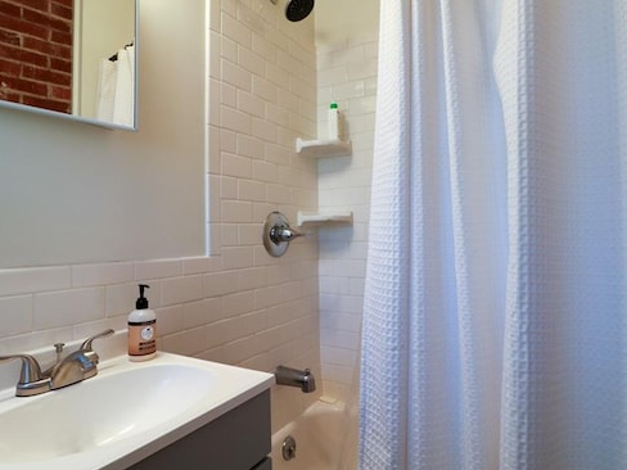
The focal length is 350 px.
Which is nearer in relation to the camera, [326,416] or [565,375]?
[565,375]

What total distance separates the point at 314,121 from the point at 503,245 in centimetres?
125

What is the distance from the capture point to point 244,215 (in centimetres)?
131

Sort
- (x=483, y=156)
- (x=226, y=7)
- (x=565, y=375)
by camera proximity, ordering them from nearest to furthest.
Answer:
(x=565, y=375) < (x=483, y=156) < (x=226, y=7)

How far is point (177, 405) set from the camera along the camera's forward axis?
0.78m

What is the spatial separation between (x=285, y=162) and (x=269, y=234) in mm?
353

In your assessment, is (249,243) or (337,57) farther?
(337,57)

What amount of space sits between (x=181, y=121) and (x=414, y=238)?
0.80m

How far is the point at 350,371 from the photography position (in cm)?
173

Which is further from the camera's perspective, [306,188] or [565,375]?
[306,188]

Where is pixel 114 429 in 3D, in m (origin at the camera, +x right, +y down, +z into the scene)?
(-0.43, 0.41, 0.75)

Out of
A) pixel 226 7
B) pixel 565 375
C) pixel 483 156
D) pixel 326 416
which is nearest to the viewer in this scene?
pixel 565 375

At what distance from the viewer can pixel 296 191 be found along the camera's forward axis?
1632mm

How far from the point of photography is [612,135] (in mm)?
660

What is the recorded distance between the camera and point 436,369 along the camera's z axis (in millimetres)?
755

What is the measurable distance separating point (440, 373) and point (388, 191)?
0.40 meters

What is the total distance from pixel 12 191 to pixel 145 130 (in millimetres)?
371

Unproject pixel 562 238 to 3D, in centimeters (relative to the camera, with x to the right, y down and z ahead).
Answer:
(45, 0, 66)

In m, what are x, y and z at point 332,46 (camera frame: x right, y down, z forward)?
(0.09, -0.97, 1.78)

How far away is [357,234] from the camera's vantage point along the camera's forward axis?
1.73m

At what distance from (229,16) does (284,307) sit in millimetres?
1165

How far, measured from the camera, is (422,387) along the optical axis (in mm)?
742

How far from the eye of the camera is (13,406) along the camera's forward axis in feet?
2.08
